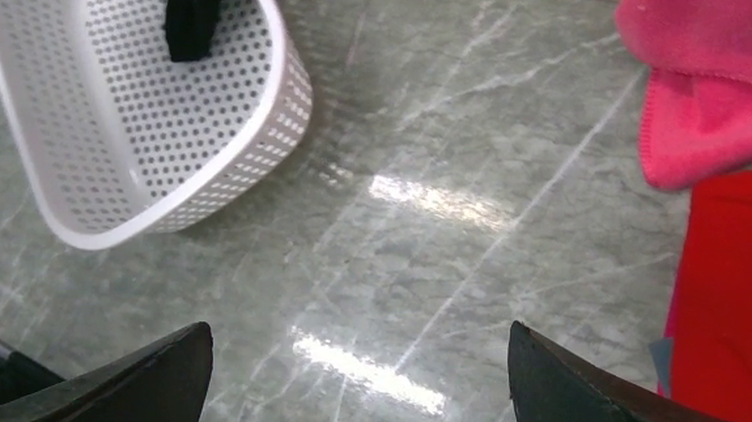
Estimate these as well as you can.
Operator: Give me the fingertip distance to the pink towel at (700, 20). (Unit: cm)
Robot: 24.0
Operator: In this picture, the red fabric at (726, 373) is left of the gripper or right?
Robot: right
Operator: After going 10 cm forward, am I still short of the red fabric at (726, 373)? Answer yes or no.
Robot: No
